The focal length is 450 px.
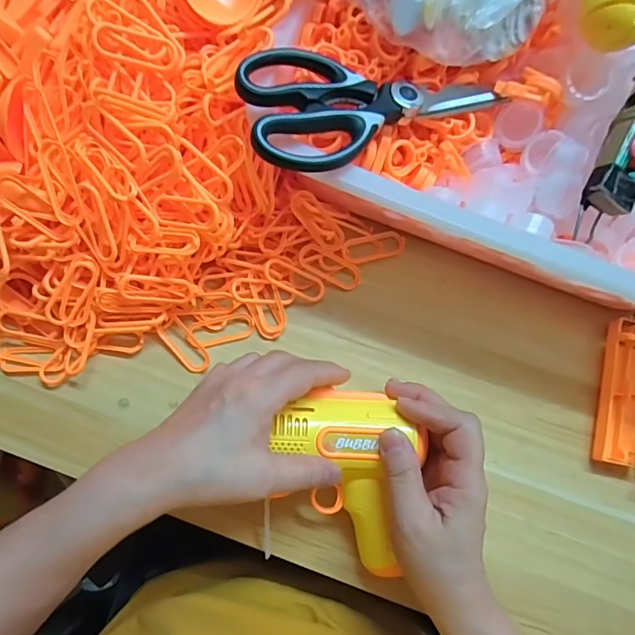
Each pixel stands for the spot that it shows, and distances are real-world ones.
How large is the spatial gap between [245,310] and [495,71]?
24.6 cm

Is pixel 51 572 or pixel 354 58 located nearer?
pixel 51 572

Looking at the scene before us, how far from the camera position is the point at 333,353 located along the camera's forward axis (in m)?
0.36

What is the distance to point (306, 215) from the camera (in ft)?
1.19

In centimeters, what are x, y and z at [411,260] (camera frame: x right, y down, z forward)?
(7.4, -4.3, 39.4)

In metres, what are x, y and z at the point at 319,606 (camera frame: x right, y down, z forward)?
(0.001, 0.226, 0.330)

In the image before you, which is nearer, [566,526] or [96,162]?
[96,162]

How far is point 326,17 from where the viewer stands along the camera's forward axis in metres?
0.36

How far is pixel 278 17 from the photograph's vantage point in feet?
1.06

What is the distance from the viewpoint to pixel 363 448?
0.29 meters

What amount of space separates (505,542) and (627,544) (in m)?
0.09

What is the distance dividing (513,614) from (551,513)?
0.08 m

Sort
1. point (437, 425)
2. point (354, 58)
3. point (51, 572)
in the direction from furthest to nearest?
point (354, 58) > point (437, 425) > point (51, 572)

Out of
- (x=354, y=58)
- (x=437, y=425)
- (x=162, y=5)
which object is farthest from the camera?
(x=354, y=58)

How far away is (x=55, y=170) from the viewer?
0.982 ft

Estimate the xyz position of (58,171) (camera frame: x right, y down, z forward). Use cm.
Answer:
(-17.7, -9.7, 30.1)

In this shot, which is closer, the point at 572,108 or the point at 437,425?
the point at 437,425

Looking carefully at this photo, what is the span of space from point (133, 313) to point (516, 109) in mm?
315

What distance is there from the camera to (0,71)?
1.009ft

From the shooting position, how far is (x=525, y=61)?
373 mm

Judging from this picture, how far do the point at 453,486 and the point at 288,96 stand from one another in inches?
10.09

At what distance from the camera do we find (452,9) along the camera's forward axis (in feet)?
1.04

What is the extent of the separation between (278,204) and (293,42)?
10.6 cm
